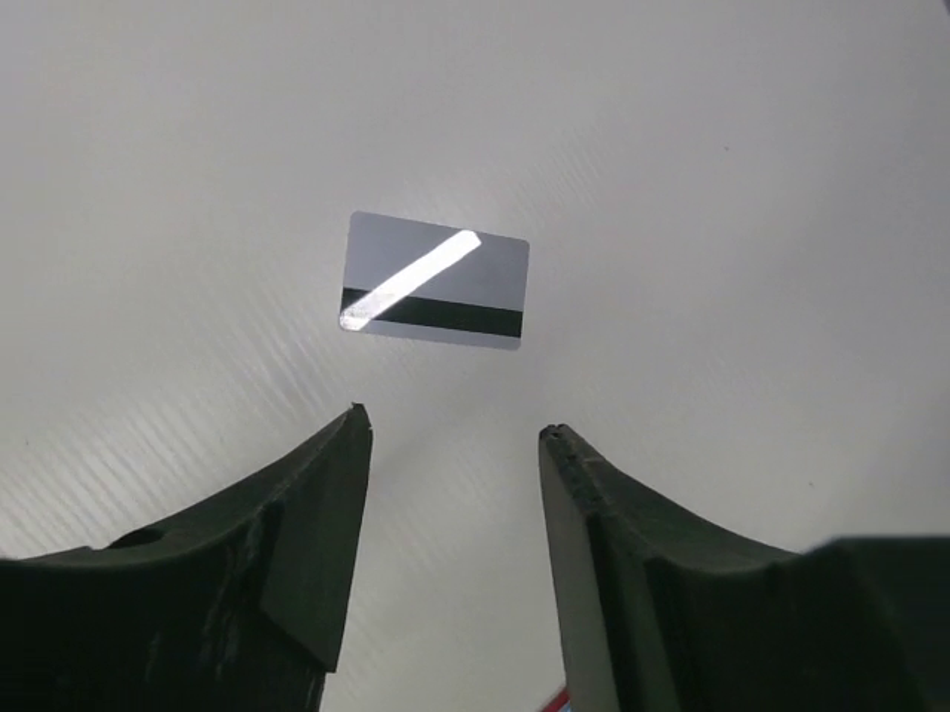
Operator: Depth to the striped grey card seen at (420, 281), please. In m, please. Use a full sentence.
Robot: From where the picture was taken, the striped grey card seen at (420, 281) is about 0.263 metres away.
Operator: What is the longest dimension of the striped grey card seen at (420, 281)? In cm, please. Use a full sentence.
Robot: Lengthwise, the striped grey card seen at (420, 281) comes in at around 8.3 centimetres.
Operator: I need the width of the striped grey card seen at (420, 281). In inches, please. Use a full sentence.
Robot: The estimated width of the striped grey card seen at (420, 281) is 2.1 inches.
